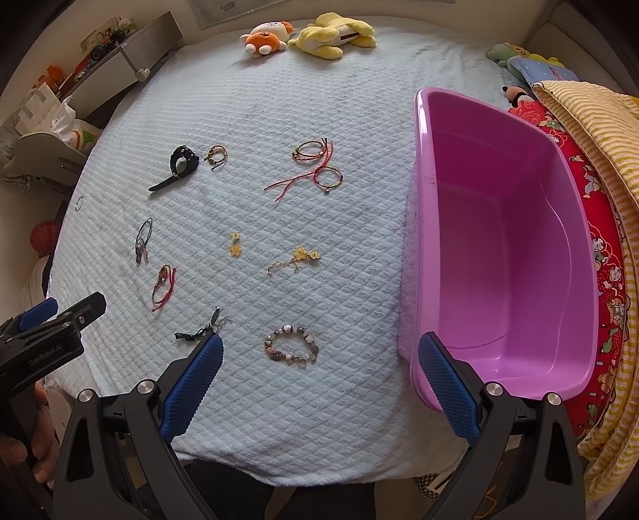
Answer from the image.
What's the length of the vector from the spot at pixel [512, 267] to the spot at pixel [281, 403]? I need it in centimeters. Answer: 43.7 cm.
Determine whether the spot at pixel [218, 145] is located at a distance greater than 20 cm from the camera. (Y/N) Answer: Y.
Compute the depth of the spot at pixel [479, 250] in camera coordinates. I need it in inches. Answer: 13.9 in.
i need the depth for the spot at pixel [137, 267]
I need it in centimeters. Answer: 39.1 cm.
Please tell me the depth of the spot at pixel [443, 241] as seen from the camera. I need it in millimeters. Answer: 361 mm.
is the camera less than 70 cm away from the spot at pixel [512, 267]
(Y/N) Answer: Y.
